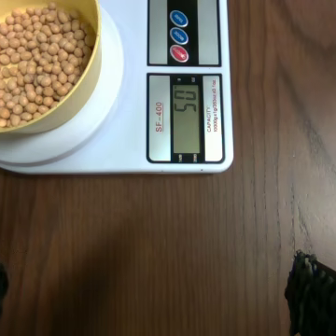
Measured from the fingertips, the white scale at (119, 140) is 13.3 cm away.
